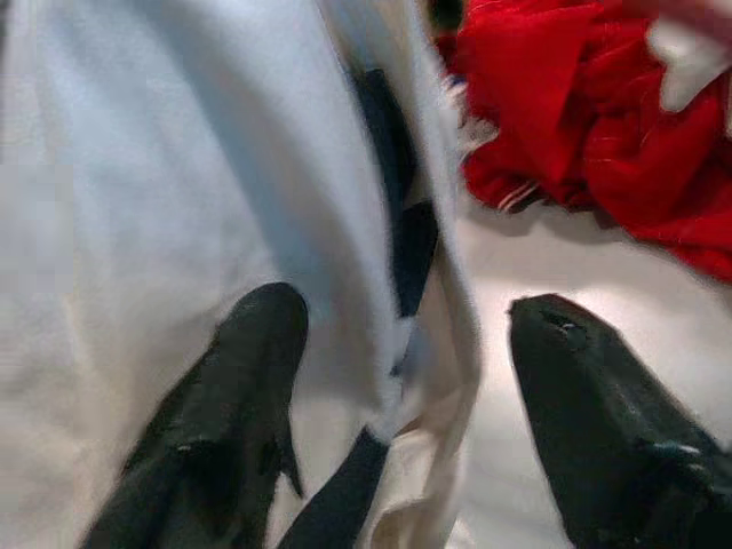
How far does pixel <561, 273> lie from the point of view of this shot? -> 298 mm.
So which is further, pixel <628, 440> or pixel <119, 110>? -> Pixel <119, 110>.
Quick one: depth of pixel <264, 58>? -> 82 mm.
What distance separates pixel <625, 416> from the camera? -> 63 mm.
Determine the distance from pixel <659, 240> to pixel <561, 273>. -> 60 mm.
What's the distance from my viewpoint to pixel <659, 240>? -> 282 mm.
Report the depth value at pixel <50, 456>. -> 97 mm.
